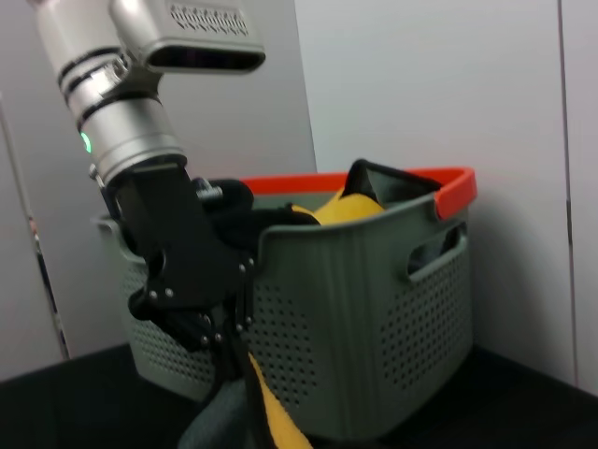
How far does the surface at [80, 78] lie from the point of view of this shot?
0.363 m
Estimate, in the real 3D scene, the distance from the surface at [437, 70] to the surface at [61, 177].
0.465 m
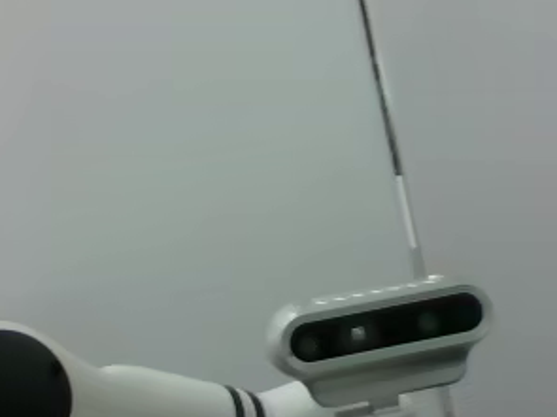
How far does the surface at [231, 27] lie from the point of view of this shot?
0.764 m
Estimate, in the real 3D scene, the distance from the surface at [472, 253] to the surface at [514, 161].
0.065 m
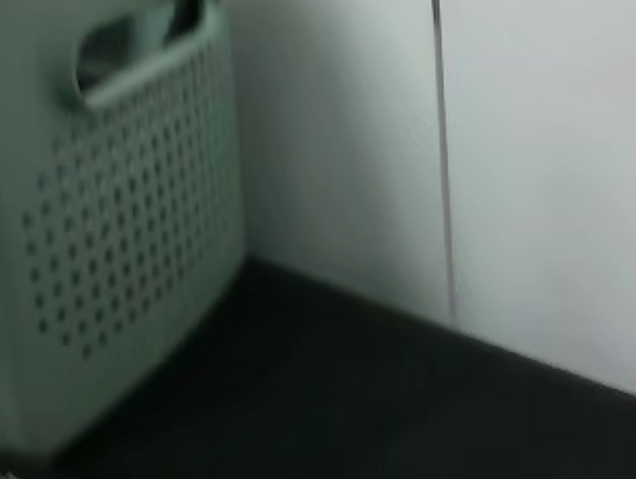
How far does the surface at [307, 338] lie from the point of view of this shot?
0.561 m
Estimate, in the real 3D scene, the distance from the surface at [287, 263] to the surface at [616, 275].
0.196 m
